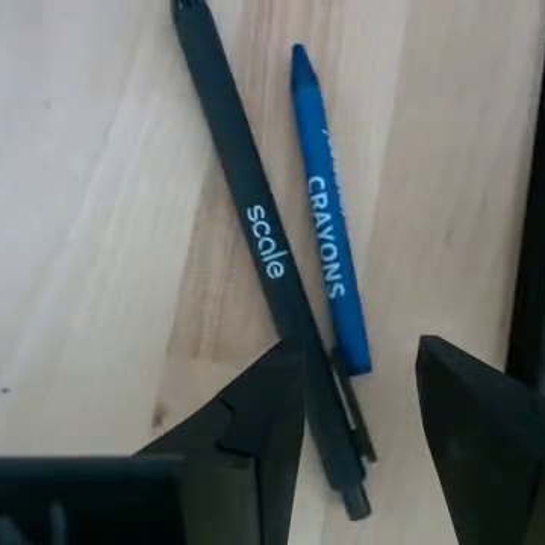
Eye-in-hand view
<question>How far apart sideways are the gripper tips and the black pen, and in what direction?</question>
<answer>2.2 centimeters to the left.</answer>
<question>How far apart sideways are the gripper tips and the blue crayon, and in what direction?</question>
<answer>0.5 centimeters to the left.</answer>
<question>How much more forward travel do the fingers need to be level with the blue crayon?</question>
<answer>2.4 centimeters.</answer>
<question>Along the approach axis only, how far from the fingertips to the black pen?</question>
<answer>1.8 centimeters.</answer>
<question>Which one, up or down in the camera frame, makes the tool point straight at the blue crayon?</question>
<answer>Up.</answer>
